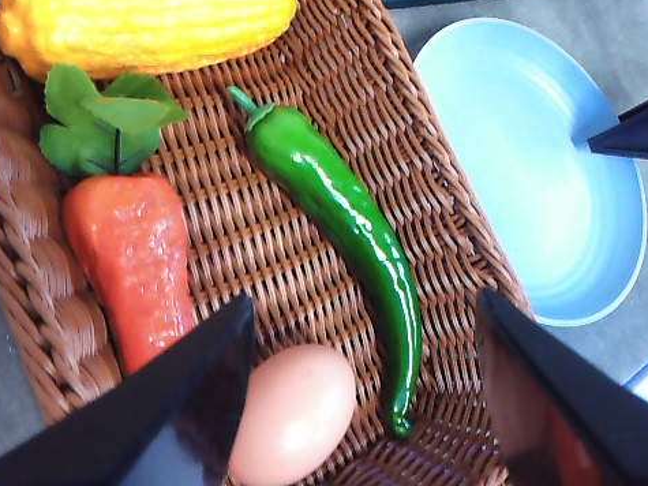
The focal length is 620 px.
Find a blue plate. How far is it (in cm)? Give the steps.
Location: (542, 187)
Opposite edges: (478, 18), (619, 303)
Size in pixels = sqrt((619 - 478)**2 + (303 - 18)**2) = 318 px
Real size ~ 20.6 cm
Distance = focal length * real size / size in pixels = 620 * 20.6 / 318 = 40.2 cm
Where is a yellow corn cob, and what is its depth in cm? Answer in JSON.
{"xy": [143, 17], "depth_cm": 25.2}
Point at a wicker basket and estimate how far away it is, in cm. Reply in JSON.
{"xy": [328, 8], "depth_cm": 32.6}
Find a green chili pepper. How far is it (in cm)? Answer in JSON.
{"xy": [340, 210], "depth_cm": 29.2}
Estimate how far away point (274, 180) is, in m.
0.298
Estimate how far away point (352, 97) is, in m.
0.324
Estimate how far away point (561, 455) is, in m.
0.082
